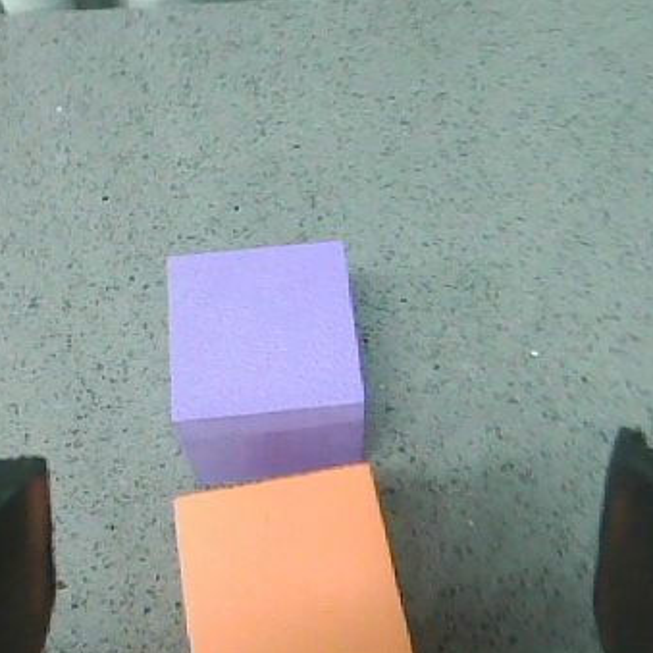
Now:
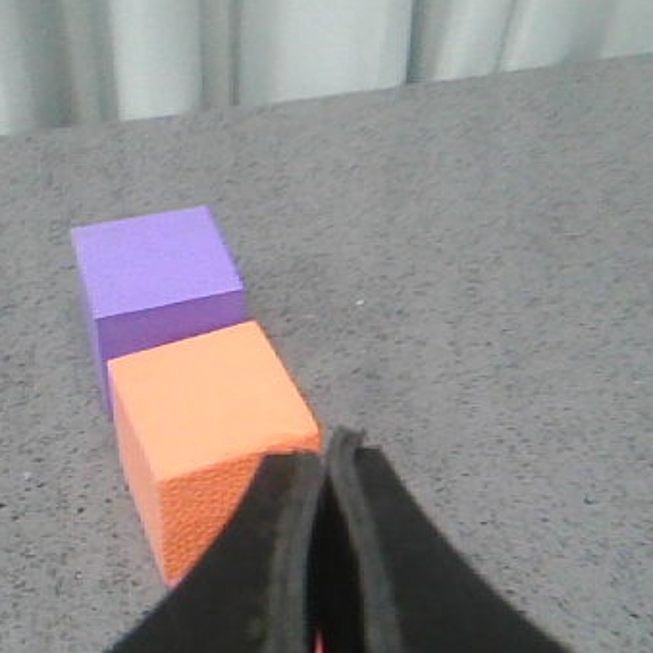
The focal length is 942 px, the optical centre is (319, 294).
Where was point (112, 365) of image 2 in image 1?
[180, 508]
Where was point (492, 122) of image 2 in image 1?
out of view
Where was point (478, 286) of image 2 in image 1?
out of view
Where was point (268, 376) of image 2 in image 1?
[369, 570]
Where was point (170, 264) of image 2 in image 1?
[281, 343]
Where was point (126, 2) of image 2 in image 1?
out of view
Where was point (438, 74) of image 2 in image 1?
out of view
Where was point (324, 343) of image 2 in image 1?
[475, 414]
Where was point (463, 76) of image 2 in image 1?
out of view
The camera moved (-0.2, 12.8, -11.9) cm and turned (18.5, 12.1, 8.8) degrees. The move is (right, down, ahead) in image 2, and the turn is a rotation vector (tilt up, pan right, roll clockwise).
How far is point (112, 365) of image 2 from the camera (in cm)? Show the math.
Match in image 1: (180, 508)
Lens distortion: small
Corrected for the turn = (180, 508) rotated by (-18.5, -12.1, -8.8) degrees = (-3, 933)
Shift in y = 933 − 365 = 568 px
Pixels from centre = 933 − 294 = 639 px
Depth = (focal length × move down − pixels from centre × move ahead) / shift = (942 × 12.8 − 639 × (-11.9)) / 568 = (12057.6 − (-7604.1)) / 568 = 19661.7 / 568 = 34.6 cm
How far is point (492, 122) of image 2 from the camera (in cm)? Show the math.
Match in image 1: out of view, so can't triangulate
Depth by eye ≈ 60.4 cm
